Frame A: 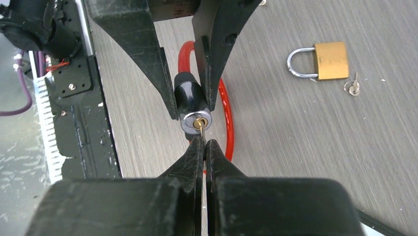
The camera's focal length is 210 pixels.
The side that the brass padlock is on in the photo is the right.
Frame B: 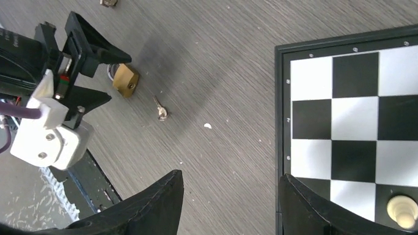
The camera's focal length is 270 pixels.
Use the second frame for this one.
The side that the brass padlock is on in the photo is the left.
